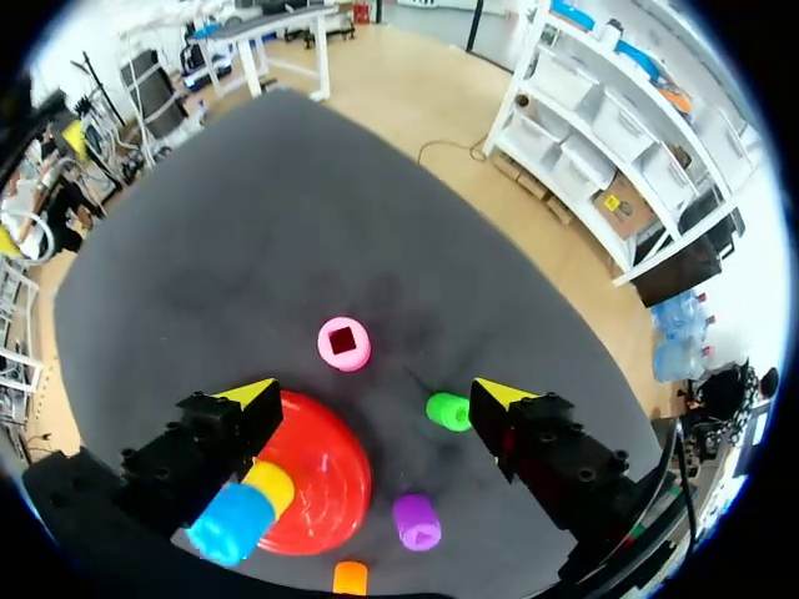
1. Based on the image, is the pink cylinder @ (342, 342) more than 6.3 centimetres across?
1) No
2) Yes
1)
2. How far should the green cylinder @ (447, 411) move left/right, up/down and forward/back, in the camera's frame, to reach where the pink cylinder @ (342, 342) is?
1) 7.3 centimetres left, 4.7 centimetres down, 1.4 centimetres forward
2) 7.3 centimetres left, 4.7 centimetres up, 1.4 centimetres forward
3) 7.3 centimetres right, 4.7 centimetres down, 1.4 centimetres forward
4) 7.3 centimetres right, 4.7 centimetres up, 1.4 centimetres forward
2)
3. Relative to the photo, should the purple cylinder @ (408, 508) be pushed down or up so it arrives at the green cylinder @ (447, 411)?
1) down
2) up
2)
